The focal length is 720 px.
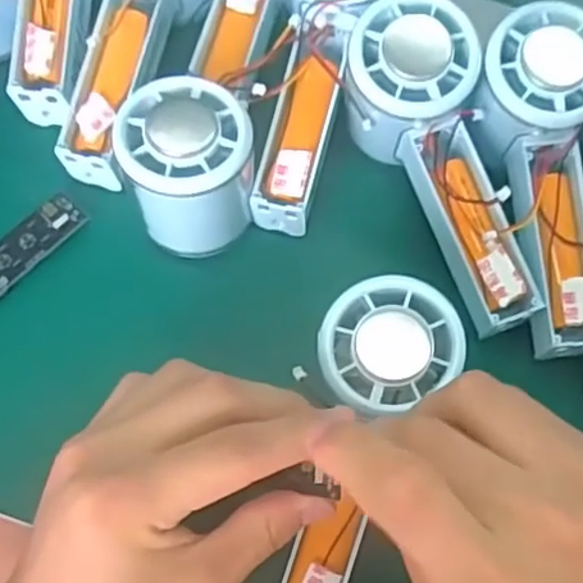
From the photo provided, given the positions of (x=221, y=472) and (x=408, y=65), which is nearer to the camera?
(x=221, y=472)

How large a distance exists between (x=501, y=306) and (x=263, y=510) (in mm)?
147

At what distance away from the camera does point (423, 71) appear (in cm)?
33.7

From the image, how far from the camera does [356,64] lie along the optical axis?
338 millimetres

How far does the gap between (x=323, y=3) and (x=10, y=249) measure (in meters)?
0.18

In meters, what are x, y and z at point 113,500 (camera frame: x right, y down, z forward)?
(-0.054, 0.063, 0.212)

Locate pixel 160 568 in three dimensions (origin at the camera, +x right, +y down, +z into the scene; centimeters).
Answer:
(-4.2, 8.8, 22.0)

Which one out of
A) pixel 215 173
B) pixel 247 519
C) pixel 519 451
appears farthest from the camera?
pixel 215 173

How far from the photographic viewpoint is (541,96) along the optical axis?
333 millimetres

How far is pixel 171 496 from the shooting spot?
0.22 metres

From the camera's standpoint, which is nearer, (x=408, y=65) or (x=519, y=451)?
(x=519, y=451)

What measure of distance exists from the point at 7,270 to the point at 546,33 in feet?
0.88

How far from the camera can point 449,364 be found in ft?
0.93

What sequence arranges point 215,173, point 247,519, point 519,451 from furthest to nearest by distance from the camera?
point 215,173 > point 247,519 > point 519,451

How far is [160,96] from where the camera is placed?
0.33 metres

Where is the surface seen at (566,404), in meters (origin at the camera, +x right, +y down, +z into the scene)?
(0.131, 0.054, 0.336)

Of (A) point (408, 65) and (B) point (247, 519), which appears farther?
(A) point (408, 65)

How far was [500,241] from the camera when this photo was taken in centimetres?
33.2

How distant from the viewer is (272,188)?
13.68 inches

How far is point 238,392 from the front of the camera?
0.25 m

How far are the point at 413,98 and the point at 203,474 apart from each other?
0.20 meters

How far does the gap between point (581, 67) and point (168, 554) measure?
0.27m

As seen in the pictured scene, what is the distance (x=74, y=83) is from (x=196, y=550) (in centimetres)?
23.8
